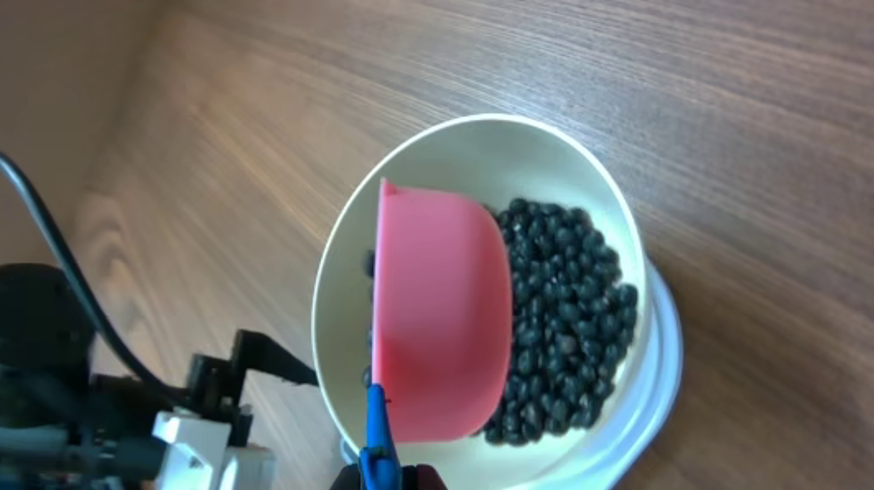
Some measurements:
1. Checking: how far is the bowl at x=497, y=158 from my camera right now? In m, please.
0.257
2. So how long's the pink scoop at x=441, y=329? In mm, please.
66
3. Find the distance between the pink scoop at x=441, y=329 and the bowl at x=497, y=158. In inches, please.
6.0
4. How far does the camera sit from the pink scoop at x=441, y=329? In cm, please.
13.0
